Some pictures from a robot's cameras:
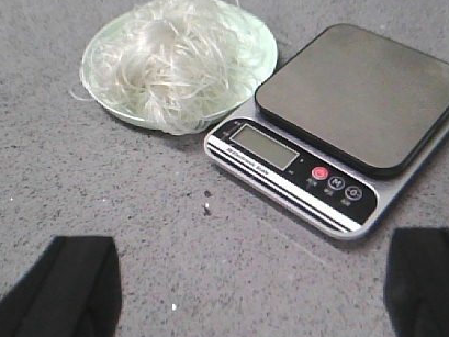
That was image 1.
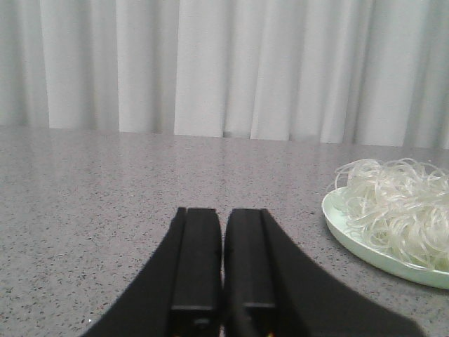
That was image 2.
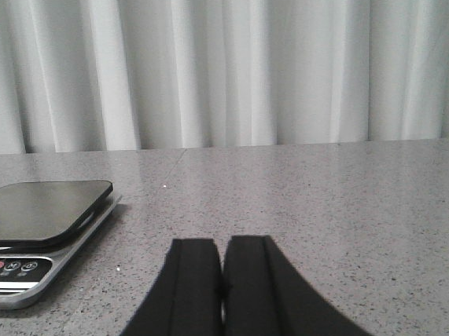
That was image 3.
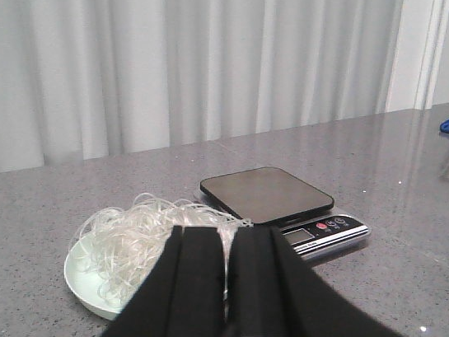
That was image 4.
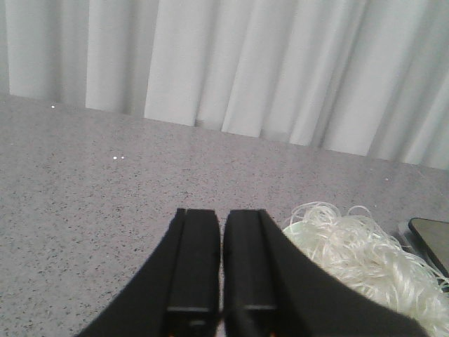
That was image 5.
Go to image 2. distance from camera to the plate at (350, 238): 29.9 cm
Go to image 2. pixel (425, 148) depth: 70.9 cm
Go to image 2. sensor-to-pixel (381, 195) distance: 32.2 cm
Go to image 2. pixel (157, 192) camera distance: 43.4 cm
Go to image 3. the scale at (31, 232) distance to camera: 34.1 cm
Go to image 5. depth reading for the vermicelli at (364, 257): 33.3 cm
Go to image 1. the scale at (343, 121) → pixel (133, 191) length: 17.3 cm
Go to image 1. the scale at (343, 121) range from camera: 41.6 cm
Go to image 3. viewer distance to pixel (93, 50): 70.7 cm
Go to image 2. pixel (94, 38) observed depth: 70.4 cm
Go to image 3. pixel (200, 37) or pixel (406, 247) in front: Pixel (406, 247)
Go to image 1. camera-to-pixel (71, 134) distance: 47.4 cm
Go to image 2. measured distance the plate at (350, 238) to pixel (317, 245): 3.5 cm
